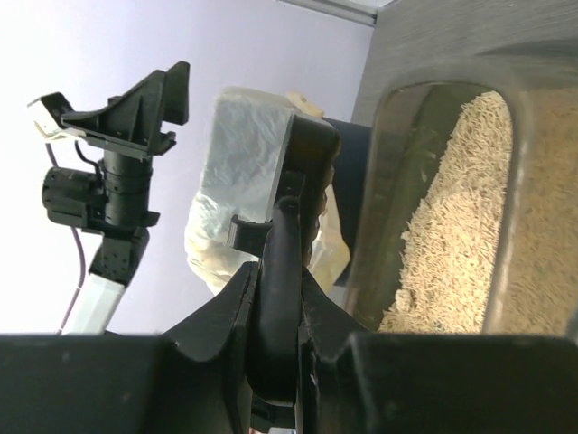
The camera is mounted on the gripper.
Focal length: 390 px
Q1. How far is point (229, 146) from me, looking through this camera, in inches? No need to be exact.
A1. 16 in.

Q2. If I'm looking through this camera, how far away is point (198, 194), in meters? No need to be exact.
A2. 0.40 m.

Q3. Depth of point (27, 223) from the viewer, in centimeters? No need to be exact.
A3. 87 cm.

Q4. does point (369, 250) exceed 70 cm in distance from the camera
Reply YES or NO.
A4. NO.

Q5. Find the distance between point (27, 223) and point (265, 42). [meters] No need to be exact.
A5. 0.67 m.

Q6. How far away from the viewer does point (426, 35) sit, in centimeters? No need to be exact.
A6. 55 cm.

